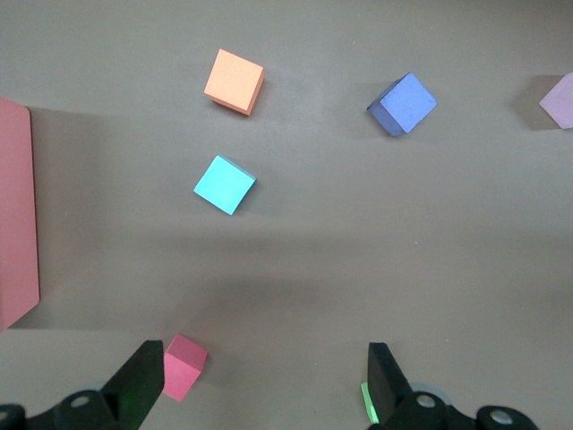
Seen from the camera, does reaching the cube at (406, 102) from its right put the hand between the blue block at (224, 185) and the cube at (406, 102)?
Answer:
no
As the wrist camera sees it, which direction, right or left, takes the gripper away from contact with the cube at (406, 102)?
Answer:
left
